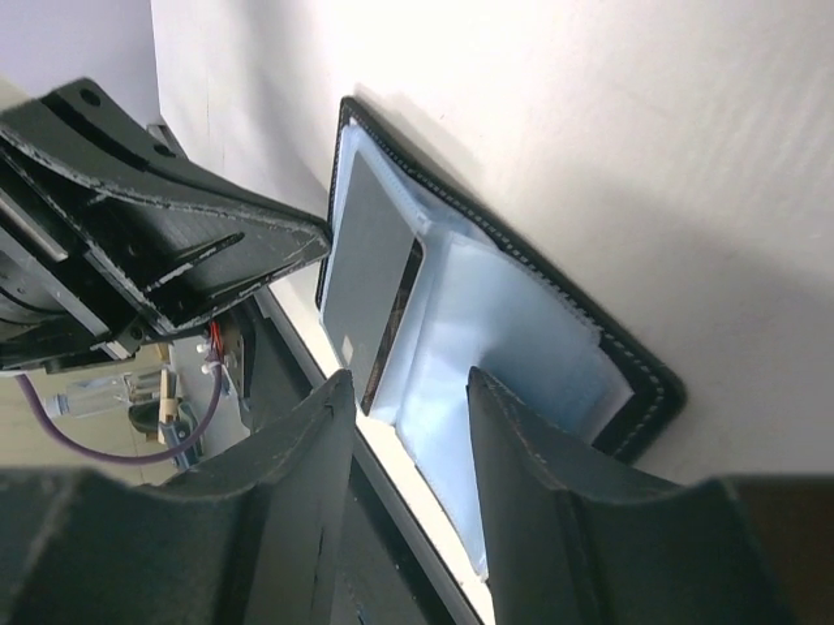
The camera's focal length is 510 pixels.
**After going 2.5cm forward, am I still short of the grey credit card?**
yes

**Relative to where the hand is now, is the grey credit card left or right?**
left

